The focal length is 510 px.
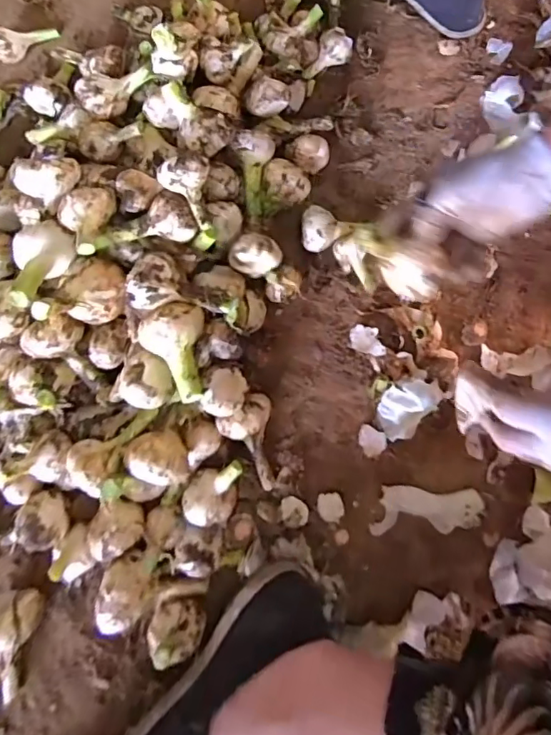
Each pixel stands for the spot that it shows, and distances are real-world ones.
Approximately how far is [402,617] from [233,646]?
167 mm

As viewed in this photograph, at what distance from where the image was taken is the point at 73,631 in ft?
2.257

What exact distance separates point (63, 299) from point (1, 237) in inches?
6.26

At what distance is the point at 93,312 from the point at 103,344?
0.056 metres

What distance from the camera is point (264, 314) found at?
60.6 cm

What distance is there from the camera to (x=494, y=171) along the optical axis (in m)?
0.333

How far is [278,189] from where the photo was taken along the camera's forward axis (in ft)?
1.845

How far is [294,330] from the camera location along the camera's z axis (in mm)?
621

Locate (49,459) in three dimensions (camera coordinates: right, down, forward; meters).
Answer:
(-0.206, 0.065, 0.603)

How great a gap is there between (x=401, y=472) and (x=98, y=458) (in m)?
0.305

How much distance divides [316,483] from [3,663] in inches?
13.18

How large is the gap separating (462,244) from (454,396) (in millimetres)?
143

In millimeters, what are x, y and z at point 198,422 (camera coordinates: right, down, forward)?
(-69, 38, 602)

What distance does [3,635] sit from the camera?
2.089ft

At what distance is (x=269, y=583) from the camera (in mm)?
593

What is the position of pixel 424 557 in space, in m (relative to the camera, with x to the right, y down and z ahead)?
(0.169, 0.183, 0.605)

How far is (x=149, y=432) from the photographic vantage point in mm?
590

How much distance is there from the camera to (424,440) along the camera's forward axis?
0.597 m
